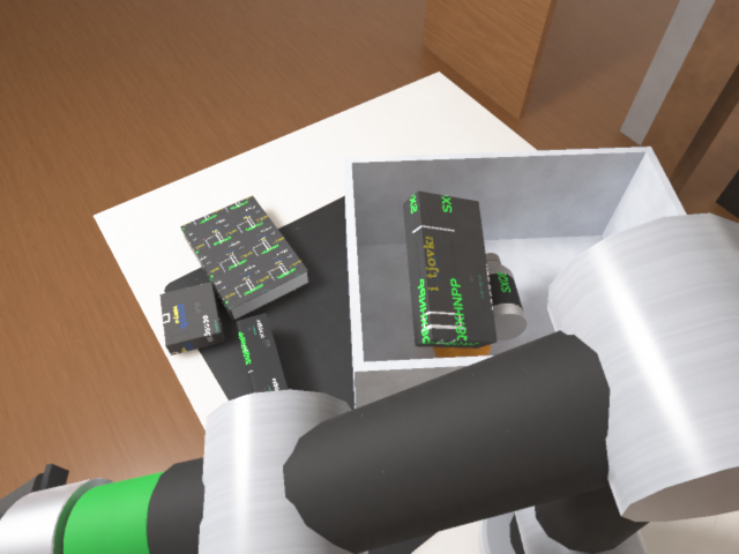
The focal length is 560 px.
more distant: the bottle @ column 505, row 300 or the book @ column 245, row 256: The book.
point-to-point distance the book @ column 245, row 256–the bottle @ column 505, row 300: 14.4 inches.
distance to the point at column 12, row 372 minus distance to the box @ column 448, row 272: 33.5 inches.
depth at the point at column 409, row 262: 25.7 inches.
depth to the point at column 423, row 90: 42.3 inches.
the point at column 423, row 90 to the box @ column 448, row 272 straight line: 22.3 inches.
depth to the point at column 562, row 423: 9.8 inches.
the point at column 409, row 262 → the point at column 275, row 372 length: 8.2 inches.
